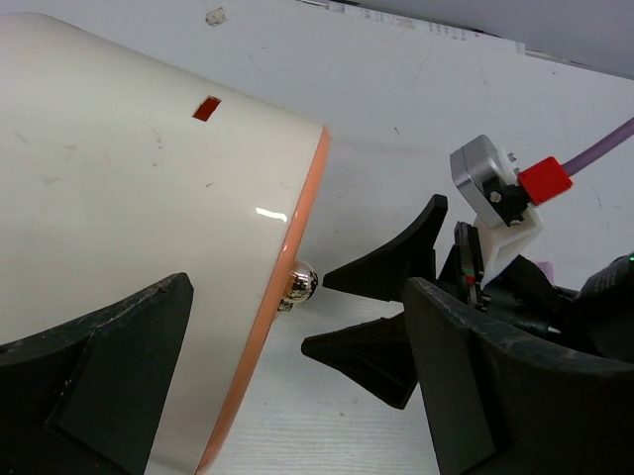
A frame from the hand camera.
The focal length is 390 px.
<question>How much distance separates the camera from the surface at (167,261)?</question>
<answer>15.2 cm.</answer>
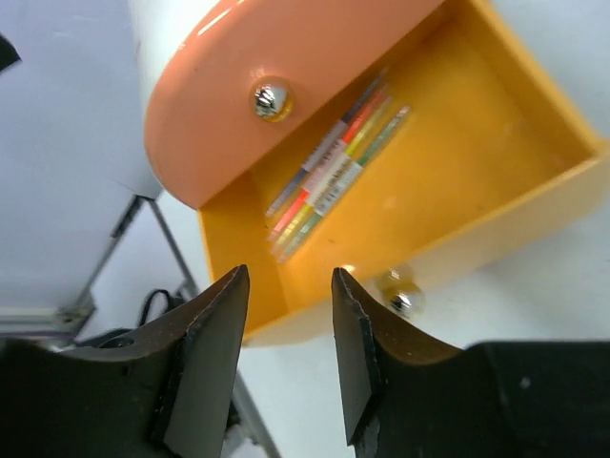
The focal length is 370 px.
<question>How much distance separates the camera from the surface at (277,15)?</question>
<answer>16.4 cm.</answer>
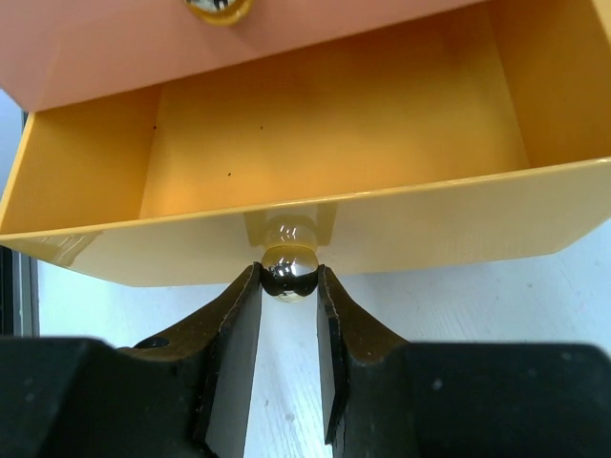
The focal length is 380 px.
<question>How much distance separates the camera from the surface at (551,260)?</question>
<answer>24.3 cm.</answer>
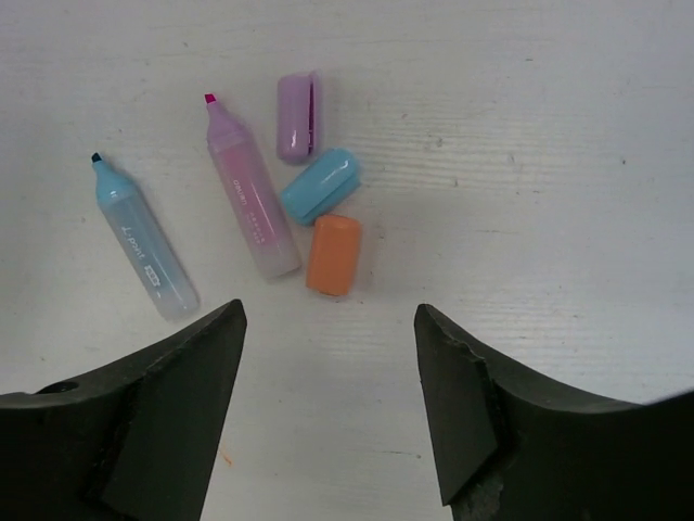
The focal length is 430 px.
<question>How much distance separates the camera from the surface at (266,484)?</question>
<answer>26.7 cm.</answer>
